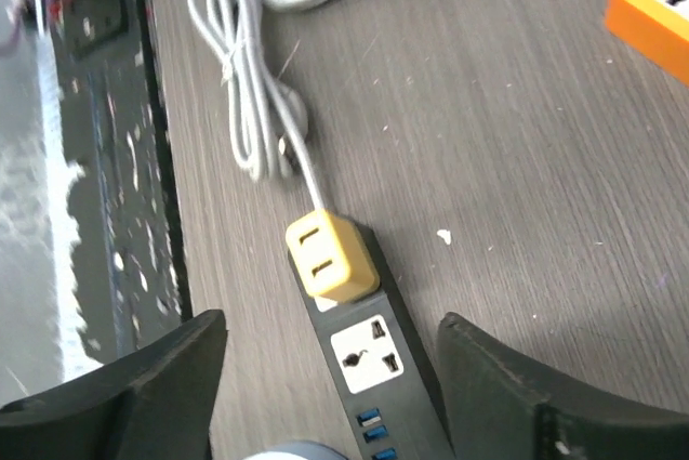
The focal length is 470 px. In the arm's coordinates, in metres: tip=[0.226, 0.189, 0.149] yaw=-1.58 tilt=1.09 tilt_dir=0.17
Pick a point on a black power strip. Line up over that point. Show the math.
Black power strip: pixel (379, 363)
Spot straight below the gripper: (400, 334)
Error right in the image: about -0.013 m
Error up in the image: about -0.015 m
Image right, in the arm's axes = (cos(yaw), sin(yaw)) = (cos(-1.58), sin(-1.58)) = (-0.009, -1.000)
Image up, in the arm's axes = (-sin(yaw), cos(yaw)) = (1.000, -0.009)
Move = error right * image right + error up * image up = -0.013 * (-0.009, -1.000) + (-0.015) * (1.000, -0.009) = (-0.015, 0.013) m
Target = tip + move = (0.226, 0.189) + (-0.015, 0.013) = (0.211, 0.202) m
Length of the move = sqrt((-0.015)^2 + 0.013^2) = 0.01985 m
Lined up already (within 0.02 m)? 0.01985 < 0.02, so yes
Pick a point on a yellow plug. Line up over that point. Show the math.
Yellow plug: pixel (334, 265)
Spot straight below the gripper: (400, 334)
Error right in the image: about -0.021 m
Error up in the image: about 0.032 m
Image right, in the arm's axes = (cos(yaw), sin(yaw)) = (cos(-1.58), sin(-1.58)) = (-0.009, -1.000)
Image up, in the arm's axes = (-sin(yaw), cos(yaw)) = (1.000, -0.009)
Move = error right * image right + error up * image up = -0.021 * (-0.009, -1.000) + 0.032 * (1.000, -0.009) = (0.032, 0.021) m
Target = tip + move = (0.226, 0.189) + (0.032, 0.021) = (0.258, 0.210) m
Length of the move = sqrt(0.032^2 + 0.021^2) = 0.038 m
Lined up already (within 0.02 m)? 0.038 >= 0.02, so no
